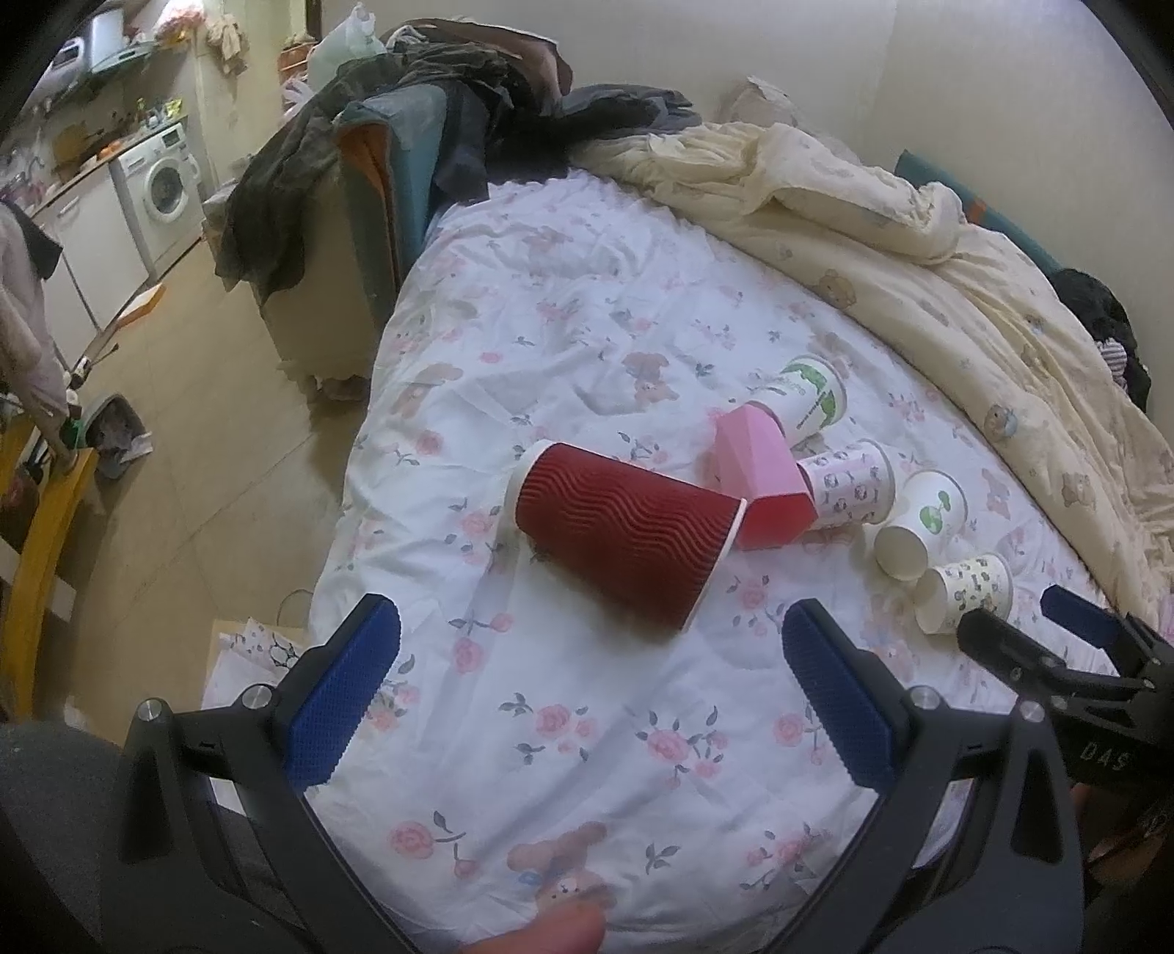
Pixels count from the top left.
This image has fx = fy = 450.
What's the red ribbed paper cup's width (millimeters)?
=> 74 millimetres.
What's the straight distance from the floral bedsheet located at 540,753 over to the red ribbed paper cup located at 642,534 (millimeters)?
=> 129 millimetres.
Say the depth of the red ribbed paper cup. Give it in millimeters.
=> 231 millimetres.
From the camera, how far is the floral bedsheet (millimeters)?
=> 201 millimetres.
